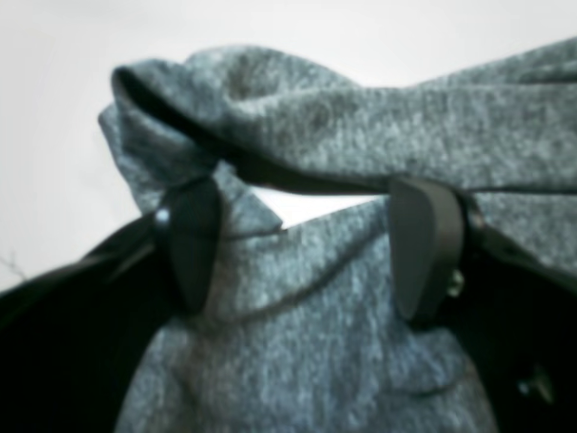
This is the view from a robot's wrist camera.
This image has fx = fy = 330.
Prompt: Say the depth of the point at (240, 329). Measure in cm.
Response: 10.6 cm.

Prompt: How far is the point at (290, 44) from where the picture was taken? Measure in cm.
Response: 15.4 cm.

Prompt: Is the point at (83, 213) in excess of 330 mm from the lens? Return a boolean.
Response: False

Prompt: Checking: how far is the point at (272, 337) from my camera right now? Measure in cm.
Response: 10.4 cm.

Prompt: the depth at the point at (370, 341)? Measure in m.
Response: 0.097 m.

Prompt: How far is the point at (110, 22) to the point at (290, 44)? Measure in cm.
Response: 11.8 cm.

